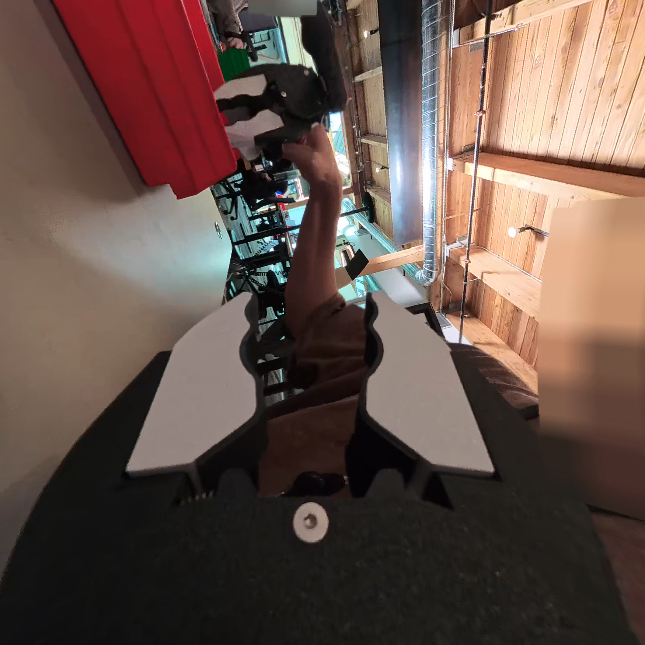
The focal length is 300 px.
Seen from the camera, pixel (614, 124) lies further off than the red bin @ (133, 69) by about 2.07 m.
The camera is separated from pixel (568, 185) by 2.42 m.
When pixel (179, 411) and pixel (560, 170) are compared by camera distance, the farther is pixel (560, 170).
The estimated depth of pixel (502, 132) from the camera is 3.40 m.
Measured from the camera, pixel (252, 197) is 3.60 m away.
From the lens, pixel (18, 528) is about 0.12 m away.
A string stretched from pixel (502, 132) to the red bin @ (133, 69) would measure 4.32 m.
